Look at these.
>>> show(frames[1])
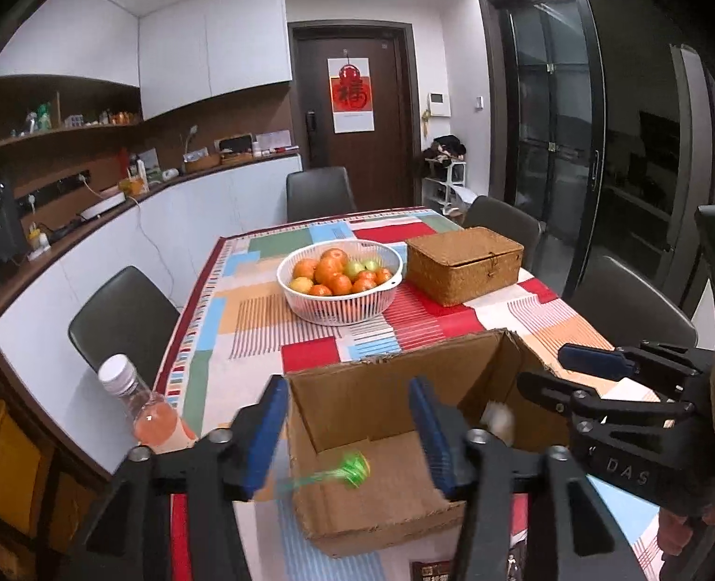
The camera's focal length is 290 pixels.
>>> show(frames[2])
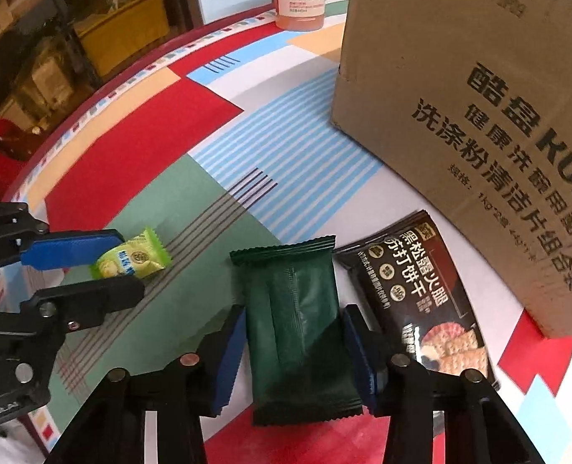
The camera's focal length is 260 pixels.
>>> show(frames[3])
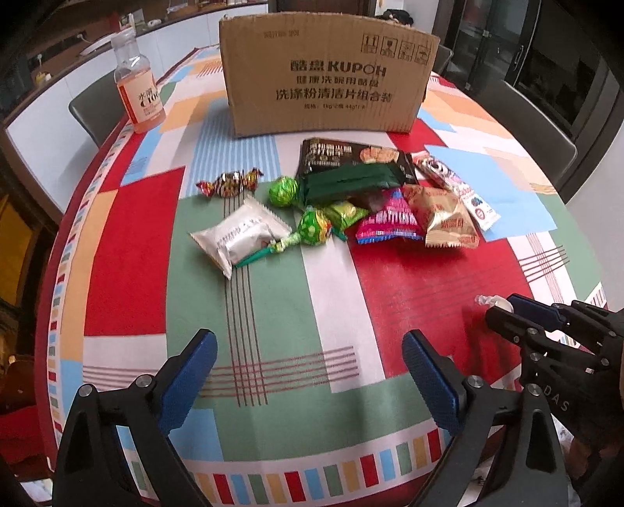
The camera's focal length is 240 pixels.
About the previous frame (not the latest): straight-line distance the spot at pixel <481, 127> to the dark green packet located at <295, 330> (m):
0.12
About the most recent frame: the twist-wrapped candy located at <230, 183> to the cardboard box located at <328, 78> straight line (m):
0.15
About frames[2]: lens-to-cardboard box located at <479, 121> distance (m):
0.08
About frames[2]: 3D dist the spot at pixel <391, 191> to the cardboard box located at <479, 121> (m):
0.08
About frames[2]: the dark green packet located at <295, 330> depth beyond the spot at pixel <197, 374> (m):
0.04
